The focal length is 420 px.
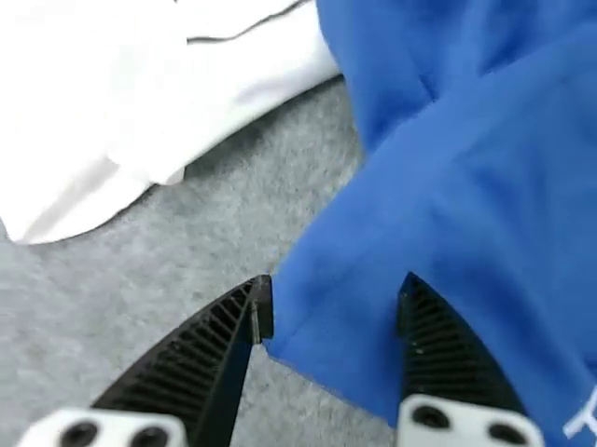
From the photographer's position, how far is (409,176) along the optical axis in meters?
0.152

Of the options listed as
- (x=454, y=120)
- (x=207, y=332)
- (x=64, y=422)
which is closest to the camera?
(x=64, y=422)

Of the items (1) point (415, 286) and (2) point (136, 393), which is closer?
(2) point (136, 393)

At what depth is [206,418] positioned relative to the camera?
80 mm

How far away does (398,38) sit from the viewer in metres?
0.143

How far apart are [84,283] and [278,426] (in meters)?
0.101

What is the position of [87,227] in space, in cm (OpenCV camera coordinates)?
(-8.0, 0.3, 17.0)

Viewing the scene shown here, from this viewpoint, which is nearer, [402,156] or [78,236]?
[402,156]

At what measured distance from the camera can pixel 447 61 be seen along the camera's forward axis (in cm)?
14.9

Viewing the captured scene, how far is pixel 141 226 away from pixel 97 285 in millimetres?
32

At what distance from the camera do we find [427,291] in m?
0.122

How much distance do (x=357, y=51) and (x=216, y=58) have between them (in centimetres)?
4.7

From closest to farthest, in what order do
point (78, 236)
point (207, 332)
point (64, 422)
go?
point (64, 422) → point (207, 332) → point (78, 236)

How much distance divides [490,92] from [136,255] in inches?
5.83

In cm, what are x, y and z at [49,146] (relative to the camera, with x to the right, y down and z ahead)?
(-8.4, -2.6, 15.1)

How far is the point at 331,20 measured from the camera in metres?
0.137

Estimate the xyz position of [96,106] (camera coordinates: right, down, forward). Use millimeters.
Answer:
(-65, -38, 145)

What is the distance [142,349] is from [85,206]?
64mm

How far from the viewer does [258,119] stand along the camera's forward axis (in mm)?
167

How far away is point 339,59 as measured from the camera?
14.2 cm

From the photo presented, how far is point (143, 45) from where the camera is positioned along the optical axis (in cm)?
14.3

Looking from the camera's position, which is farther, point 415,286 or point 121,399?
point 415,286

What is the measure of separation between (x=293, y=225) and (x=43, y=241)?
0.099 m
